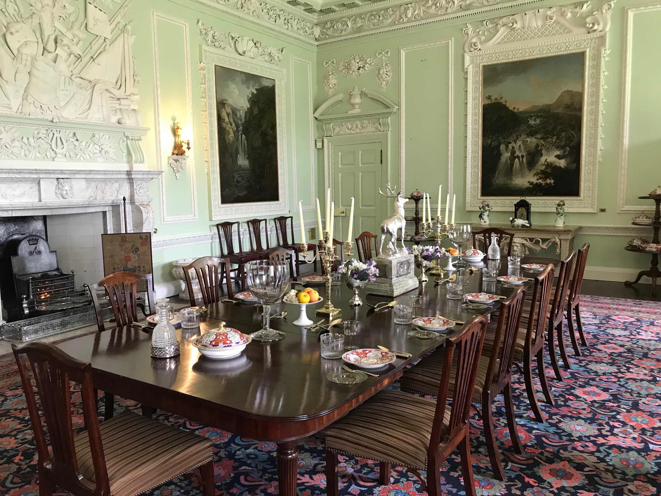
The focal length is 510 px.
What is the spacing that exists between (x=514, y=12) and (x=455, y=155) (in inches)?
86.2

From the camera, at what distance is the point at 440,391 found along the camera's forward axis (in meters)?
1.92

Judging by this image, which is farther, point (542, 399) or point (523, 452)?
point (542, 399)

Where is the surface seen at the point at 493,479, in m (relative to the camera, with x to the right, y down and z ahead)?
(0.81, 1.15, 2.55)

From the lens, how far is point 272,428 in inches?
65.7

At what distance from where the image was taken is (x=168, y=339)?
88.7 inches

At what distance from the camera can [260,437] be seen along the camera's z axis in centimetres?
169

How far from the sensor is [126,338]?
2.60m

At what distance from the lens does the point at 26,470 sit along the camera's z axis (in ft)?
8.80

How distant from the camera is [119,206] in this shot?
19.7ft

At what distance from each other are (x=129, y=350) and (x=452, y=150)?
6.79 m

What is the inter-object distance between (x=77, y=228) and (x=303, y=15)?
5.26m

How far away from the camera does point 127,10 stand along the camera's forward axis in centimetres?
601

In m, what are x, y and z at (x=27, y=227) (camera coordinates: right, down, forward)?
(-3.38, -0.23, 5.73)

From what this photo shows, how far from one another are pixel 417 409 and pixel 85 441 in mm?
1374

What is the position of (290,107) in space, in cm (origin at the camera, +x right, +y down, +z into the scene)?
(-68, -240, 874)

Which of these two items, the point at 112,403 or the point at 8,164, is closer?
the point at 112,403

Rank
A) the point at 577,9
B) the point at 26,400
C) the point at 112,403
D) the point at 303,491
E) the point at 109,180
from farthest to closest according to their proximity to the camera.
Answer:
1. the point at 577,9
2. the point at 109,180
3. the point at 112,403
4. the point at 303,491
5. the point at 26,400

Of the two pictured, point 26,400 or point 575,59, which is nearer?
point 26,400

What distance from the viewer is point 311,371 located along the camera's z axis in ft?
6.76

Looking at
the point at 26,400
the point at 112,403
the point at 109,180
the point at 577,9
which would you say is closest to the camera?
the point at 26,400

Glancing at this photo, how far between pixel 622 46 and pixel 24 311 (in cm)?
796

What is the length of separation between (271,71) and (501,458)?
705 centimetres
